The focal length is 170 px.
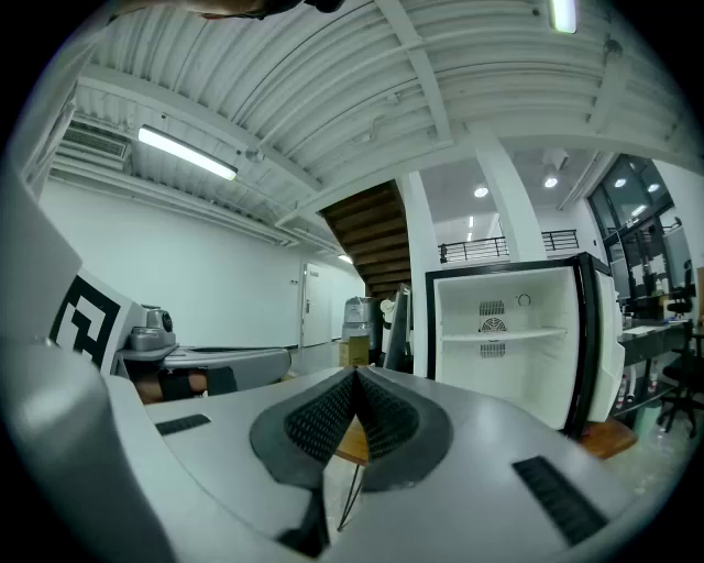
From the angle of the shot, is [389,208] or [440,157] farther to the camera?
[389,208]

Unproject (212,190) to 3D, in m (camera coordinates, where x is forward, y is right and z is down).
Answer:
(2.283, -2.534, -1.741)

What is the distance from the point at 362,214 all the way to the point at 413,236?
133.3 centimetres

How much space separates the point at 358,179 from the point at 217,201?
283.0 centimetres

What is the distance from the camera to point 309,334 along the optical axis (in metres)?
4.326

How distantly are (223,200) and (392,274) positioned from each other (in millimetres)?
3789

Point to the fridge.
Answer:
(517, 330)

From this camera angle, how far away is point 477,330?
560mm

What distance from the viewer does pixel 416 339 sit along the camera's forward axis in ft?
5.216

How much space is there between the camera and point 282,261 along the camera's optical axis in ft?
12.859

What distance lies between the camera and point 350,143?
175.9 cm

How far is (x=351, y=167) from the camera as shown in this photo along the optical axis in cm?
208.0

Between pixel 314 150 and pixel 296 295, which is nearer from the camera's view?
pixel 314 150

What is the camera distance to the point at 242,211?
3006mm

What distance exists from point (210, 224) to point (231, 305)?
1680mm

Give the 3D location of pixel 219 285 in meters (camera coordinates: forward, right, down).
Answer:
(2.757, -2.568, -0.007)

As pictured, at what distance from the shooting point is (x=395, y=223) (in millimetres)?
2713
